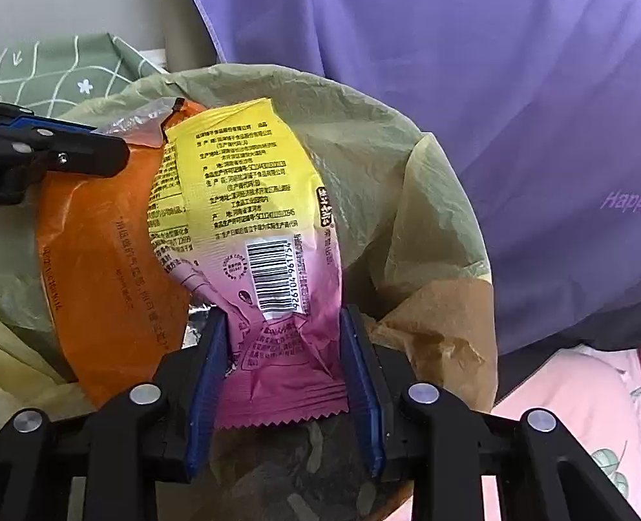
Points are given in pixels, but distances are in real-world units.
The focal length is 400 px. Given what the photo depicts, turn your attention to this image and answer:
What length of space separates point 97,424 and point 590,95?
1.128 ft

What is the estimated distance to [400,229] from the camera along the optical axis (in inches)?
5.88

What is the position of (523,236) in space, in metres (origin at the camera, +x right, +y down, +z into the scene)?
(0.191, -0.018, 0.342)

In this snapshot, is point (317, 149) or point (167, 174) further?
point (317, 149)

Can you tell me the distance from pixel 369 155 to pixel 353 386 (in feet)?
0.32

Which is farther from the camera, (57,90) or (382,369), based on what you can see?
(57,90)

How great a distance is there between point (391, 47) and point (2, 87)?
358 millimetres

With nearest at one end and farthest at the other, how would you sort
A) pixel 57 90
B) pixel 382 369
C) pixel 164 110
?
pixel 382 369 < pixel 164 110 < pixel 57 90

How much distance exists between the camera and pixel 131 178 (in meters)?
0.15

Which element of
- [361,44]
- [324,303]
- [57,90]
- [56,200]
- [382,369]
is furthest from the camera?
[57,90]

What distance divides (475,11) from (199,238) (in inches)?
8.56

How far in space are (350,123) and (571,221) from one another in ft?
0.95

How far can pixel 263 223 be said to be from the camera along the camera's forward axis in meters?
0.11

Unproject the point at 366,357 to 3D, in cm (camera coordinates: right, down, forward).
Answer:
(1.1, 2.3, 9.4)

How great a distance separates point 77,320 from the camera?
140 millimetres

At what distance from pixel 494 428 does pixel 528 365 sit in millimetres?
428

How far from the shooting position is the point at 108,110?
167mm

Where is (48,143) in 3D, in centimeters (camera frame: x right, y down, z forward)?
(-8.9, -3.7, 10.6)

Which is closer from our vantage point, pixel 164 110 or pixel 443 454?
pixel 443 454

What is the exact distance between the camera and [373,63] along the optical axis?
8.69 inches

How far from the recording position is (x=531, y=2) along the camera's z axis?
0.634ft

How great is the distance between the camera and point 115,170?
0.482 feet

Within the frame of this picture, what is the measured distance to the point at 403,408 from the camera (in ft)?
0.26
